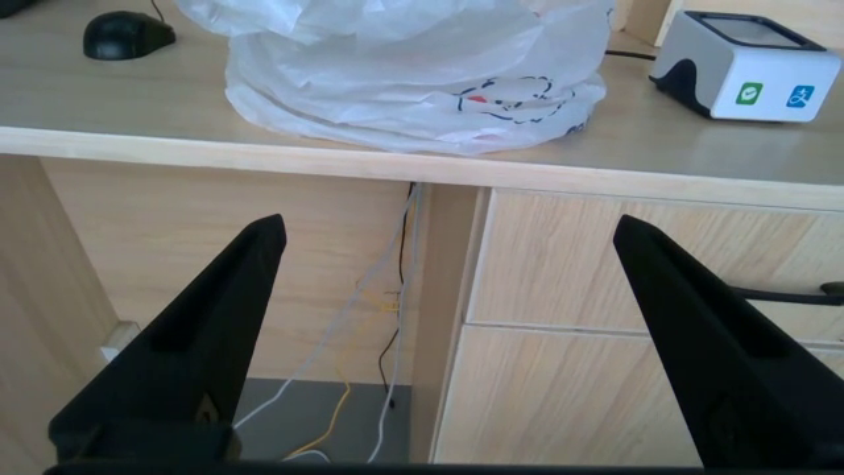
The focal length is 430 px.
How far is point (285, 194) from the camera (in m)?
0.815
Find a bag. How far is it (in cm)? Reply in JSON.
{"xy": [452, 77], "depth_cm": 23.8}
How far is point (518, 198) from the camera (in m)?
0.290
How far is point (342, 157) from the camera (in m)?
0.274
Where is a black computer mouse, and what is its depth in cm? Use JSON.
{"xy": [124, 33], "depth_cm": 37.8}
